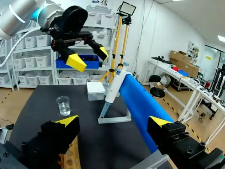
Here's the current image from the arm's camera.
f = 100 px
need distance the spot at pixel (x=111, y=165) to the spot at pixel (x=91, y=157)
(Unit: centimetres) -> 8 centimetres
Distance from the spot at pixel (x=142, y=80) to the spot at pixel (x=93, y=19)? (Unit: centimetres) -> 223 centimetres
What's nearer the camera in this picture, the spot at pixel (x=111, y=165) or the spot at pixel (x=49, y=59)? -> the spot at pixel (x=111, y=165)
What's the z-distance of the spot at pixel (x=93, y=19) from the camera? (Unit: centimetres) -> 144 centimetres
